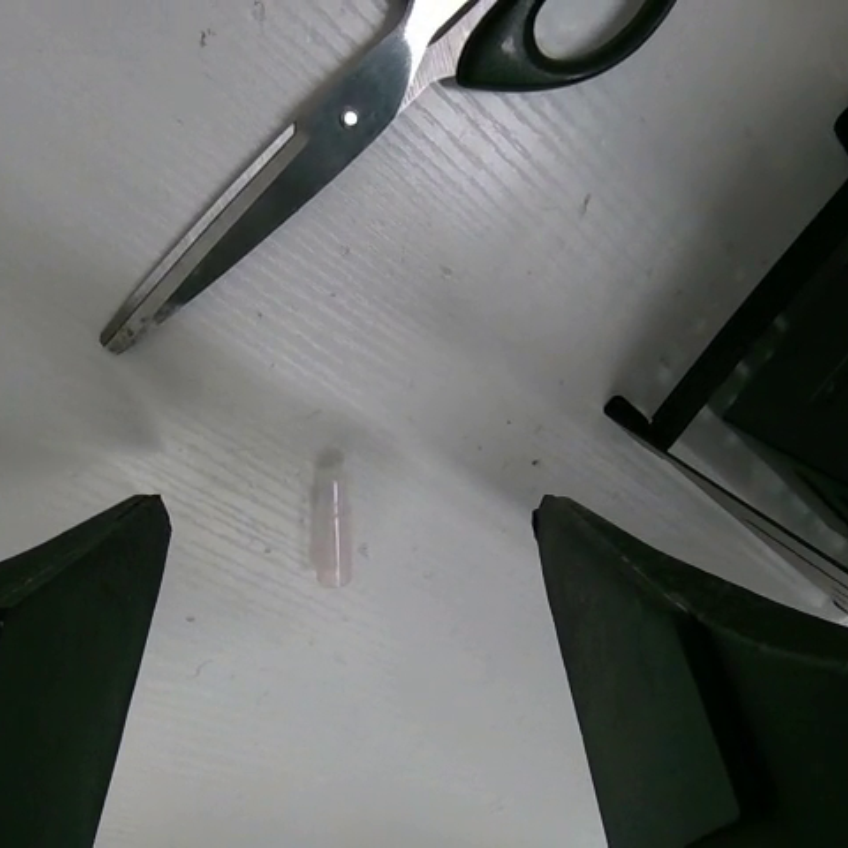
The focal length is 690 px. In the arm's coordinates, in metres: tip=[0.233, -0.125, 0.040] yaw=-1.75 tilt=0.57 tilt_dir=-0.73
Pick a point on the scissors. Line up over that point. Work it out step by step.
Scissors: at (340, 131)
Where the gripper would land: (313, 448)
Offset right in the image ≈ 0.008 m
Offset up in the image ≈ 0.076 m
Image right, in the arm's axes = (cos(yaw), sin(yaw)) = (cos(-1.75), sin(-1.75)) = (-0.178, -0.984)
Image up, in the arm's axes = (-sin(yaw), cos(yaw)) = (0.984, -0.178)
Move = offset right × image right + offset up × image up = 0.008 × (-0.178, -0.984) + 0.076 × (0.984, -0.178) = (0.073, -0.021) m
Target = tip + move = (0.233, -0.125) + (0.073, -0.021) = (0.306, -0.146) m
Length of the move = √(0.073² + (-0.021)²) = 0.076 m
Lined up to begin with (within 0.02 m)? 0.076 ≥ 0.02, so no
